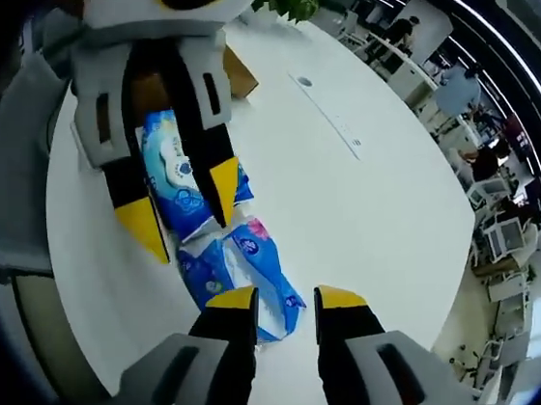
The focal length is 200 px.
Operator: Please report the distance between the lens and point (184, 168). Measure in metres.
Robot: Estimated at 0.225 m.
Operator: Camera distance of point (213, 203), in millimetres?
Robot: Roughly 131 mm from the viewpoint.
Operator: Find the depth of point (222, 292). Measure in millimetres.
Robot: Roughly 169 mm.
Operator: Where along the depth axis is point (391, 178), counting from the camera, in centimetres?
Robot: That's 39.8 cm.
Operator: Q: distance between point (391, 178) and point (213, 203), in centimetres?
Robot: 41.1 cm or so.
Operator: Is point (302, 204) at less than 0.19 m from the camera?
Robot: No
